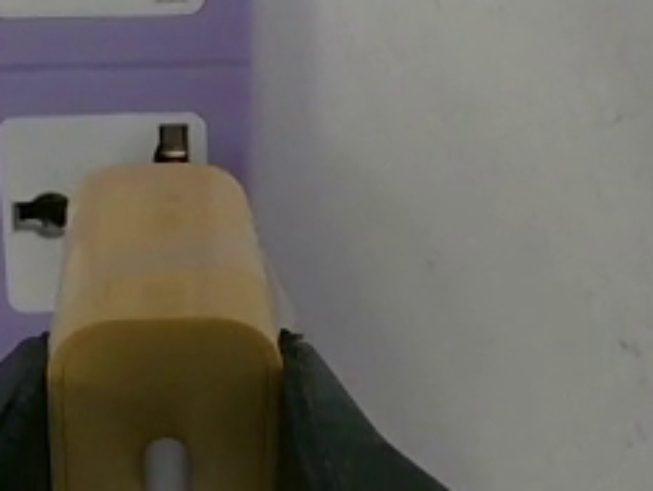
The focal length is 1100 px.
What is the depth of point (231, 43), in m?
0.174
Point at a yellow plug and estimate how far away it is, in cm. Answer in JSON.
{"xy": [163, 354], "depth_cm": 12.7}
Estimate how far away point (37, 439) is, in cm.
11.6
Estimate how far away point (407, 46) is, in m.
0.208
